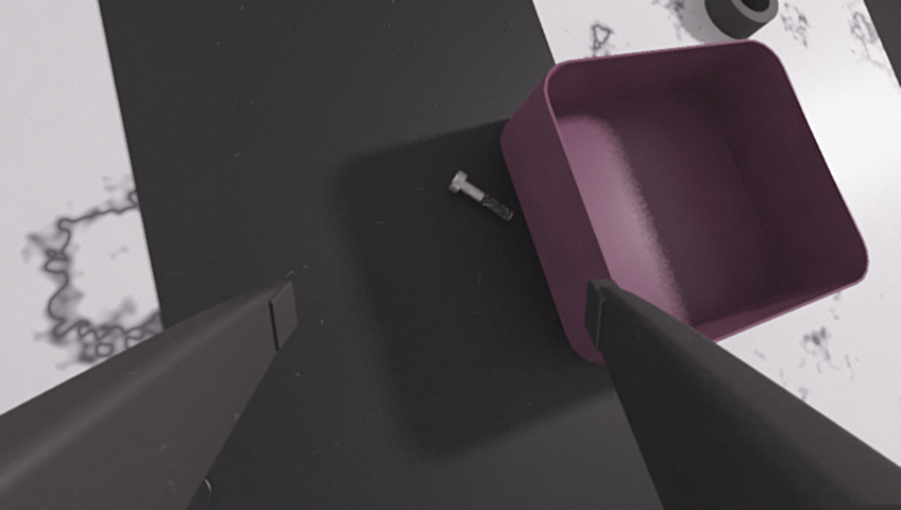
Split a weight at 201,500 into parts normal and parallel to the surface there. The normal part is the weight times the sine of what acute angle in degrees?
90
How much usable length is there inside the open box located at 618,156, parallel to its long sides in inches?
6.4
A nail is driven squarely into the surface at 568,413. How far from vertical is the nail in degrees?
0
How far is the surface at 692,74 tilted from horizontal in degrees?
90
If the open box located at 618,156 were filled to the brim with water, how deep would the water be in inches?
2.0
